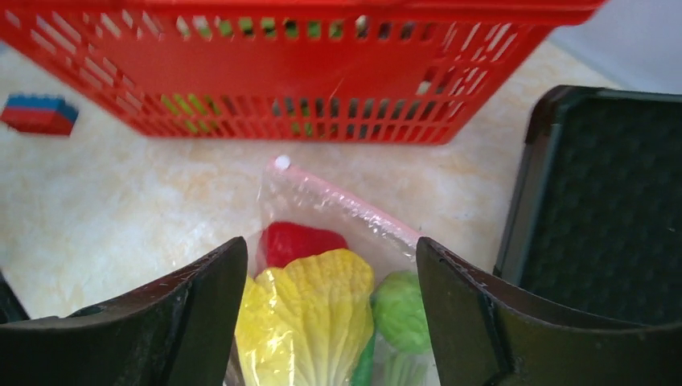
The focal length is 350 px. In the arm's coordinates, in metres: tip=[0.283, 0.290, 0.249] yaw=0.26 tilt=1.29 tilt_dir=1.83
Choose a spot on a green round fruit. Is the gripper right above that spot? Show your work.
Green round fruit: pixel (399, 305)
Going straight down, the gripper lands at: (333, 293)
Error right in the picture ~ 0.054 m
Error up in the picture ~ -0.009 m
Picture right, in the arm's axes = (cos(yaw), sin(yaw)) = (cos(0.26), sin(0.26)) = (0.966, 0.257)
Picture up, in the arm's axes = (-sin(yaw), cos(yaw)) = (-0.257, 0.966)
Move = error right * picture right + error up * picture up = 0.054 * (0.966, 0.257) + (-0.009) * (-0.257, 0.966) = (0.054, 0.005) m
Goal = tip + move = (0.283, 0.290) + (0.054, 0.005) = (0.337, 0.295) m
Length of the move = sqrt(0.054**2 + 0.005**2) = 0.054 m
Lined up (within 0.02 m)? 0.054 >= 0.02, so no
